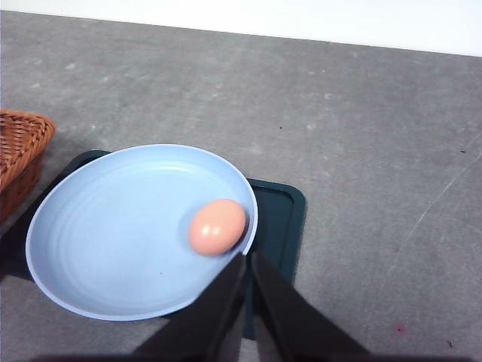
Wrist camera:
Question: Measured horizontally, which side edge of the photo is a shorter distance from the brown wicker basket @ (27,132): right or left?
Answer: Left.

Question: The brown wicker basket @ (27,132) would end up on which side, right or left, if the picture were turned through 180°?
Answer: Right.

